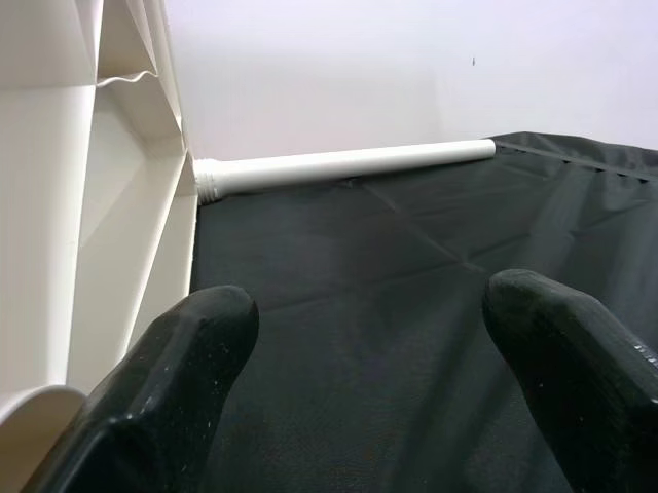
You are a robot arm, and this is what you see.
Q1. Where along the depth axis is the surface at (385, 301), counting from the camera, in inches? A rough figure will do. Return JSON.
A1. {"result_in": 12}

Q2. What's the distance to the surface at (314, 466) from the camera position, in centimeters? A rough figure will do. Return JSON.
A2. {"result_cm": 18}

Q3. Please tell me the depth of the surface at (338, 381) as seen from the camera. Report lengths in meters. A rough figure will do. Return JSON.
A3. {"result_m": 0.23}

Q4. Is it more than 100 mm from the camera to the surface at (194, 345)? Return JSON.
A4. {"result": false}

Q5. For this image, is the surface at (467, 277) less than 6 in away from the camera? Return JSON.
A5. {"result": false}

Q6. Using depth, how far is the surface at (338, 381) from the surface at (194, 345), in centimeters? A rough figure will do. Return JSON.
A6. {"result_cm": 17}

